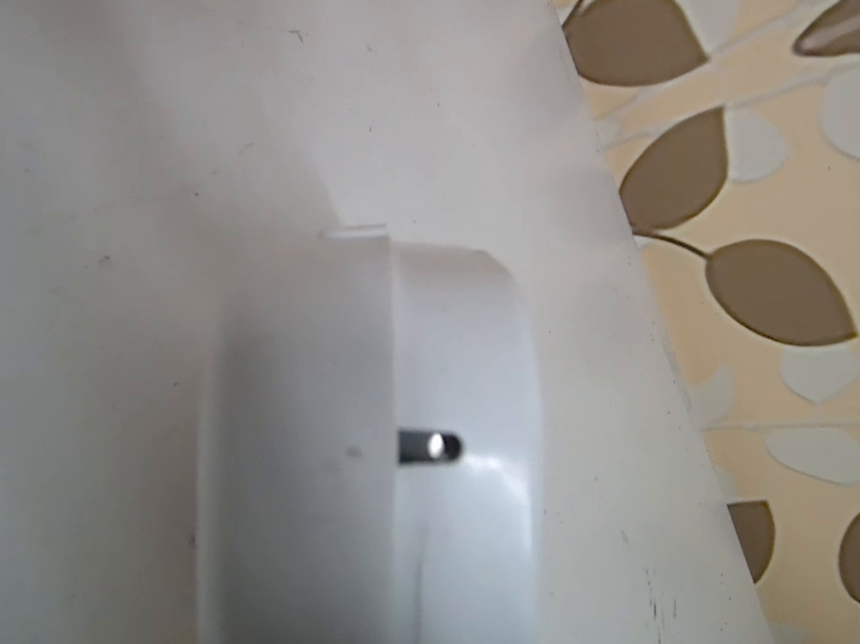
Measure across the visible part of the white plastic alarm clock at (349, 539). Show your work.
Physical size ≈ 3.8 cm
Opposite edges: (198, 539), (537, 539)
Size in pixels = 537 - 198 = 339 px
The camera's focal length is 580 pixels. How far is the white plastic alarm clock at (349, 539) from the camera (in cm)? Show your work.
Depth = focal length × physical size / size in pixels = 580 × 3.8 / 339 = 6.5 cm
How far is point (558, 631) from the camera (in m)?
0.278
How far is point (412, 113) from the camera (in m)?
0.267
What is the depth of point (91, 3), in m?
0.148
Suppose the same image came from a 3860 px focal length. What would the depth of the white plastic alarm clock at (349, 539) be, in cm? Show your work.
Depth = focal length × physical size / size in pixels = 3860 × 3.8 / 339 = 43.3 cm
